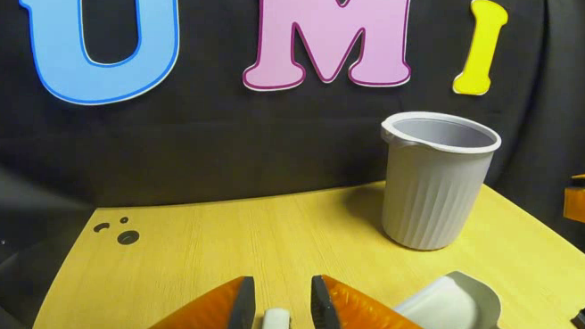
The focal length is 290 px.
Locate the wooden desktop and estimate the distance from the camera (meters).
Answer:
(206, 242), 0.568 meters

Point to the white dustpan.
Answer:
[456,311]

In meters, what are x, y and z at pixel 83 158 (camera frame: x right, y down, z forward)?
(-0.453, -0.009, 0.500)

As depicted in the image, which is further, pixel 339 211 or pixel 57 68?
pixel 339 211

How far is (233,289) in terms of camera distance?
0.14 metres

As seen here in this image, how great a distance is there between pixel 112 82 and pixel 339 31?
43.1 centimetres

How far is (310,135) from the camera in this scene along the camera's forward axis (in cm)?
61.5

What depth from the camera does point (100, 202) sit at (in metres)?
0.58

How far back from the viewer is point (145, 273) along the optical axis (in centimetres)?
46.4

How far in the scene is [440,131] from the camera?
0.56 metres

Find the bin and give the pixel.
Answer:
(435, 180)

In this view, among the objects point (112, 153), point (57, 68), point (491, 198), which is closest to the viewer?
point (57, 68)

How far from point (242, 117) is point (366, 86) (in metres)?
0.27

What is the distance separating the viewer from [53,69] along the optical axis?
0.36 m

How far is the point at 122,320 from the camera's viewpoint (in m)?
0.34

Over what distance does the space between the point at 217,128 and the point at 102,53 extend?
0.28 meters

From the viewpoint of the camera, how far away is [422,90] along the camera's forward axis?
1.986ft

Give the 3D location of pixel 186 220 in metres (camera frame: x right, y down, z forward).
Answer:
(-0.251, 0.156, 0.637)

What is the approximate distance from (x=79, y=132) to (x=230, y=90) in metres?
0.33

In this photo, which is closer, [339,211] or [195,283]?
[195,283]
